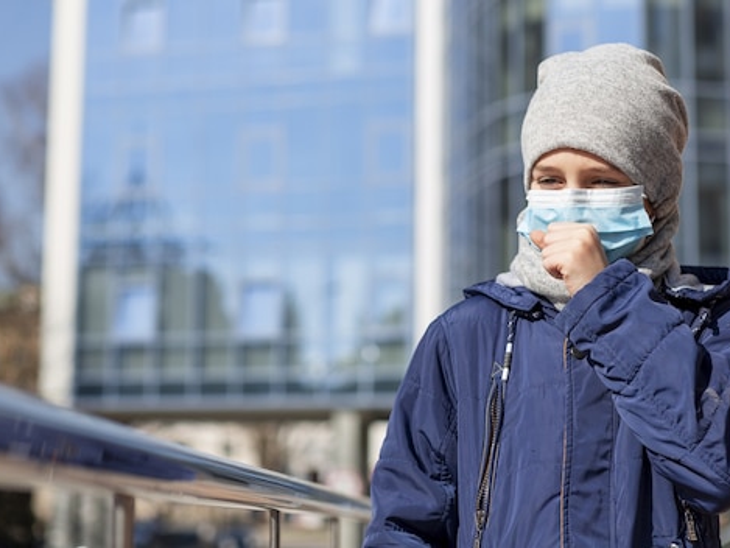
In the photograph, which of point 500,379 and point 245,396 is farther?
point 245,396

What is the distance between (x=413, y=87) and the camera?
1410 inches

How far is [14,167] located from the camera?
44.1m

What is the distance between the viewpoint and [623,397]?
2.39 m

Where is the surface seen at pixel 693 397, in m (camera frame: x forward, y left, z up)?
(2.36, -0.47, -0.18)

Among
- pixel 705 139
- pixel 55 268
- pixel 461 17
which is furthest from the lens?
pixel 55 268

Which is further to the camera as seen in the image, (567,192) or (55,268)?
(55,268)

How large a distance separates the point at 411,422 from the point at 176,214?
114ft

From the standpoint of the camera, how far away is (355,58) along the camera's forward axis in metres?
36.3

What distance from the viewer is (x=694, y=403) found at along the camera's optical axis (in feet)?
7.78

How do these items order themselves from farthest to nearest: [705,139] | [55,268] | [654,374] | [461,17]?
[55,268] > [461,17] > [705,139] > [654,374]

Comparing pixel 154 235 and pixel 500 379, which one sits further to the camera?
pixel 154 235

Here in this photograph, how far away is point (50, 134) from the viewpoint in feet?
134

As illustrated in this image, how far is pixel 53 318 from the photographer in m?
39.2

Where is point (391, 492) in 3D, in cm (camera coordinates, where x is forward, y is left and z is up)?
(257, -4, -34)

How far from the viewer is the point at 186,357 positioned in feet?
122

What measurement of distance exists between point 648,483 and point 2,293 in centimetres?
4265

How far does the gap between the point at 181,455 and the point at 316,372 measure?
33.5 meters

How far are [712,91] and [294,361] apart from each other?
39.3ft

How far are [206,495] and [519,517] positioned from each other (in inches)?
18.2

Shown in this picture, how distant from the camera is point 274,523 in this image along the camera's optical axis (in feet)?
12.0

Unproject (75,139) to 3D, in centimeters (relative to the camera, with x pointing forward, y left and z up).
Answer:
(3889, 678, 315)

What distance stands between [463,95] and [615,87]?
29685 millimetres
